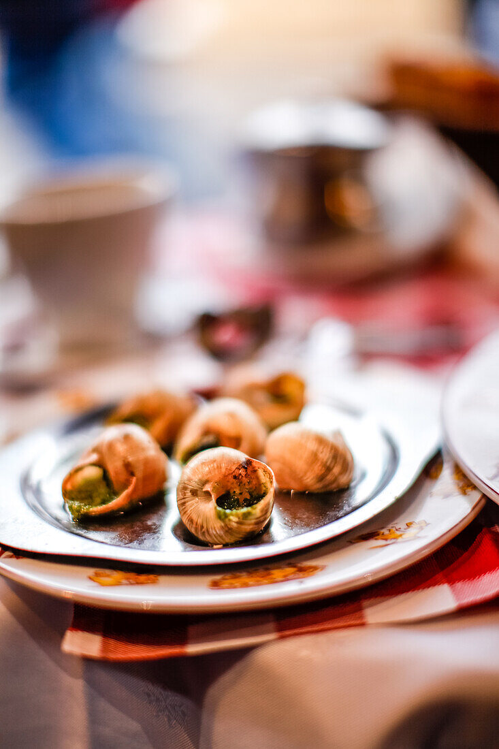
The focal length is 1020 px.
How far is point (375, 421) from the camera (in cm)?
39.6
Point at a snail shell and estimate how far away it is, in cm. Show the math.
Position in the image: (118, 470)
Edges: (67, 504), (157, 444)
Size in the image = sqrt((157 - 67)**2 + (504 - 444)**2) = 108 px
Actual size ~ 3.7 cm
Depth = focal length * actual size / size in the image = 1020 * 3.7 / 108 = 34.9 cm
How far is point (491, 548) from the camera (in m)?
0.33
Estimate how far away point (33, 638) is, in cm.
32.9
